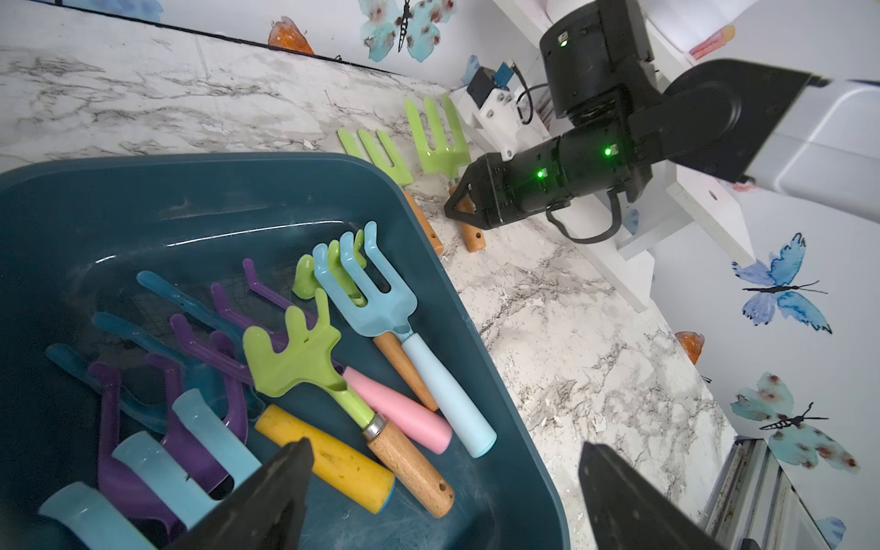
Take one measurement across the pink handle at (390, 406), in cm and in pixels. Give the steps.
Physical span ≈ 9.6 cm
Edge pixels: (345, 379), (449, 442)
Apparent span = √((449 − 345)² + (442 − 379)²) = 122 px
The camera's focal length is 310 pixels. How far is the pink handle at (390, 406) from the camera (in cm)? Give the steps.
Distance from the camera = focal length × physical span ÷ apparent span = 310 × 9.6 ÷ 122 = 24.4 cm
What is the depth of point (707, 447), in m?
0.461
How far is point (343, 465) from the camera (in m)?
0.207
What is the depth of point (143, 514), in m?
0.162
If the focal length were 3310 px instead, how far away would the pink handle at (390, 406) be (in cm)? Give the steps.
Distance from the camera = focal length × physical span ÷ apparent span = 3310 × 9.6 ÷ 122 = 260.5 cm
